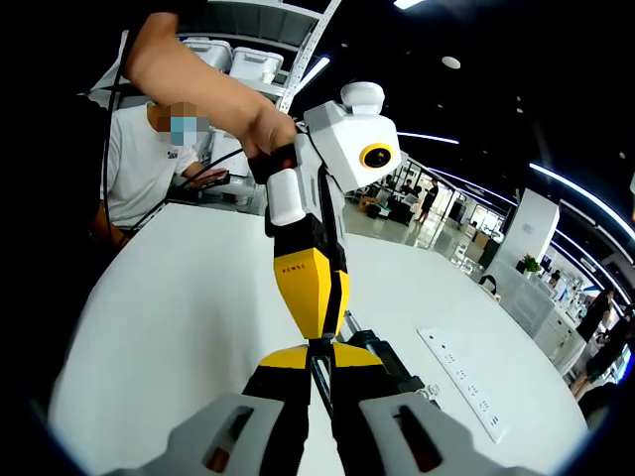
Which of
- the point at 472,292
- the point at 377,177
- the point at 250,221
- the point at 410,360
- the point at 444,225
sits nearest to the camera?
the point at 377,177

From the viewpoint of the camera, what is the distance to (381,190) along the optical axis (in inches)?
181.82

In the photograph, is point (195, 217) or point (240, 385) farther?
point (195, 217)

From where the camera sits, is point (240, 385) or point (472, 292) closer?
point (240, 385)

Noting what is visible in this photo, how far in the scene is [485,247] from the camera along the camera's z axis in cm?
402.2

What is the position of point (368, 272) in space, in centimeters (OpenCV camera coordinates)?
(12.0, 6.7, 52.0)

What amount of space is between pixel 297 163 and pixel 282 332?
225mm

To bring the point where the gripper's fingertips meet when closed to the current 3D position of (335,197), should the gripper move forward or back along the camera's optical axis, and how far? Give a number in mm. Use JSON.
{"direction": "forward", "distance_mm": 56}

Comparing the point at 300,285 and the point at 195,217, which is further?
the point at 195,217

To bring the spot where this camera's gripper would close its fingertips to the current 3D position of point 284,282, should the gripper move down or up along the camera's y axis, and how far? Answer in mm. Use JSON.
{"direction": "up", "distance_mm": 41}

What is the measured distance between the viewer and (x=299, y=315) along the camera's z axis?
0.113 metres

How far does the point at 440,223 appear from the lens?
4.718m

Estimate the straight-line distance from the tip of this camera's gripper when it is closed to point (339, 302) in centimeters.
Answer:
2.7

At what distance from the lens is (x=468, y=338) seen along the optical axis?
37.0 cm

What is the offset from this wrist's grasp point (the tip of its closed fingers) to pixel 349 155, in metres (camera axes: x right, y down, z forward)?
(0.019, -0.134, 0.029)

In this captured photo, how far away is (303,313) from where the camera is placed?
112mm

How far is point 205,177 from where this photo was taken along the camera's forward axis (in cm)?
68.8

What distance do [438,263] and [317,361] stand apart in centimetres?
76.7

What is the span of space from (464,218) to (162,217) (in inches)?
241.78

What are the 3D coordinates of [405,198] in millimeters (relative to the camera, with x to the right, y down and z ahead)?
(1995, -1115, 4610)

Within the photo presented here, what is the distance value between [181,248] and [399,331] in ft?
1.449

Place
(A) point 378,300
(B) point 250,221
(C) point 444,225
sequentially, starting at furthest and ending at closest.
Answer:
(C) point 444,225 > (B) point 250,221 > (A) point 378,300

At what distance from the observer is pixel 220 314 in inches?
9.99

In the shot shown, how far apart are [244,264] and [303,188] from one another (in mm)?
297

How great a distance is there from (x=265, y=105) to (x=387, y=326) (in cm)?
38.0

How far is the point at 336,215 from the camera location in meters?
0.175

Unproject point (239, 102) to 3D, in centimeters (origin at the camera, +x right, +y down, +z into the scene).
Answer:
(-7.8, -13.7, 15.5)
